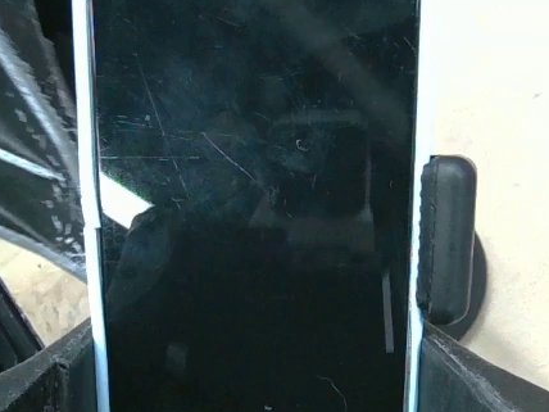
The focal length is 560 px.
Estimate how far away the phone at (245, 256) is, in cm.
12.0
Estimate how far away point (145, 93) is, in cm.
11.4
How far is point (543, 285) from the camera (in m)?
0.328
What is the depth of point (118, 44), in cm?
11.3
